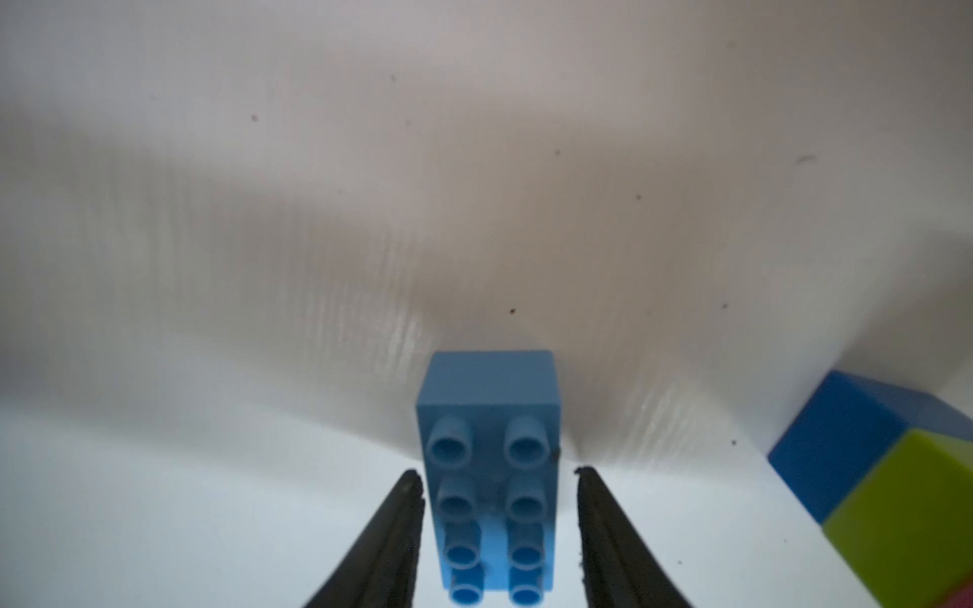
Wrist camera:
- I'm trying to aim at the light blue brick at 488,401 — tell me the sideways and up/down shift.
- left by 0.0 in, up by 1.5 in
